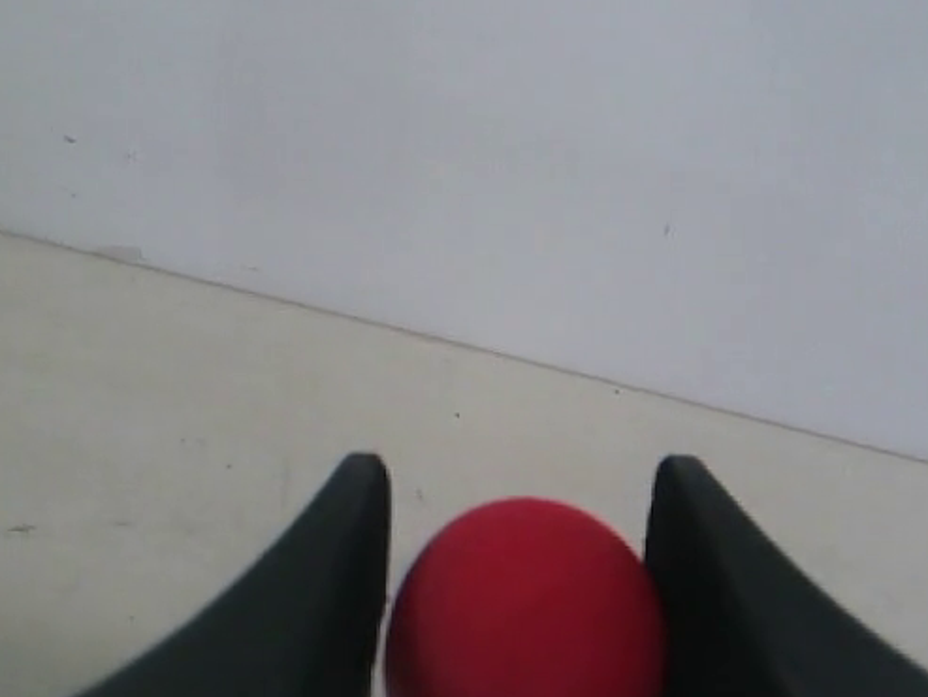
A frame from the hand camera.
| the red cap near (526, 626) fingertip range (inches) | 0.9 |
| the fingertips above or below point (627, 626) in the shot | above |
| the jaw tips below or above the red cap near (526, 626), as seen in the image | above |
